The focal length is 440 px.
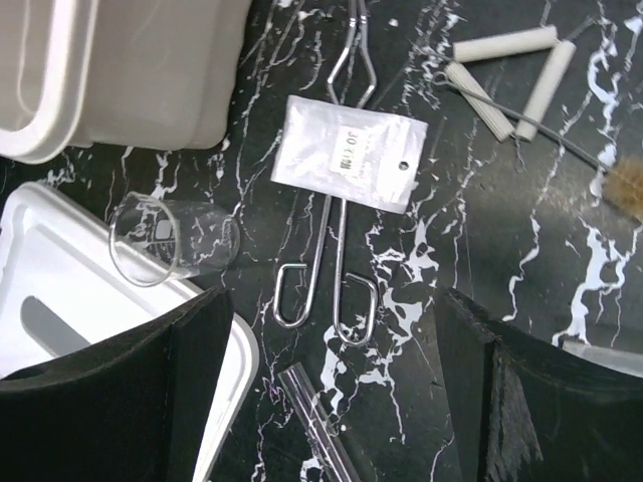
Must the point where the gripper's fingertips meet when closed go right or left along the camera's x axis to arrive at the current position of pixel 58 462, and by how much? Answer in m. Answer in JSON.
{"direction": "left", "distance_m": 0.041}

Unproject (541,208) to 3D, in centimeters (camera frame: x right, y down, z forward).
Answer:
(12.7, -1.9, 24.3)

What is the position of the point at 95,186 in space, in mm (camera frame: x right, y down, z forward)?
(-195, -47, 392)

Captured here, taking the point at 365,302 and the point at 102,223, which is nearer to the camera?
the point at 365,302

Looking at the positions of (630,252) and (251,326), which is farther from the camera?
(251,326)

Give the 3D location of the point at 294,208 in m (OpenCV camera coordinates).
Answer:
(-0.018, -0.023, 0.310)

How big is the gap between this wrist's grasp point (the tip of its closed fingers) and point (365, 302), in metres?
0.146

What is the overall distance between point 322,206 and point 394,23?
126 mm

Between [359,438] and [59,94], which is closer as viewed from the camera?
[59,94]

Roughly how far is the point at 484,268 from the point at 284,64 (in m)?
0.194

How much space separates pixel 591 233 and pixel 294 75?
21.5 centimetres

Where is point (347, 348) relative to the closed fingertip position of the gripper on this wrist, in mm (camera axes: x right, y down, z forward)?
(15, 55, 150)

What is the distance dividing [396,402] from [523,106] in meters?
0.201

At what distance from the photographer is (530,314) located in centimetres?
24.7

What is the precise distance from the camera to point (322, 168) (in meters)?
0.288

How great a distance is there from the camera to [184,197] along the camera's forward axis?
35.2cm

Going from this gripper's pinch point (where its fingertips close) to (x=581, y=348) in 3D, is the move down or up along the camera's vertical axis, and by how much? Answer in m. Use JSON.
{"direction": "down", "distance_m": 0.042}

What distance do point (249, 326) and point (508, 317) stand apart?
0.605 ft

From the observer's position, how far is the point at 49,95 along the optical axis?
19.2 centimetres

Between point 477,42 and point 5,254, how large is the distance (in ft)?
1.445

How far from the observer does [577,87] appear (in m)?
0.232

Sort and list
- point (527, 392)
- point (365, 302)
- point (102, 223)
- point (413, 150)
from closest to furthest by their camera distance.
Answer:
point (527, 392)
point (413, 150)
point (365, 302)
point (102, 223)

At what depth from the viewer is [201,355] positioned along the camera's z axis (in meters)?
0.122

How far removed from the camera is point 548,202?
24.1 cm

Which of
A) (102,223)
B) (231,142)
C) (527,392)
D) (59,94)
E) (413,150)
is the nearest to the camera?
(527,392)

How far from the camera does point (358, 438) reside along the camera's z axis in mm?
298

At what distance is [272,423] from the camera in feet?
1.074
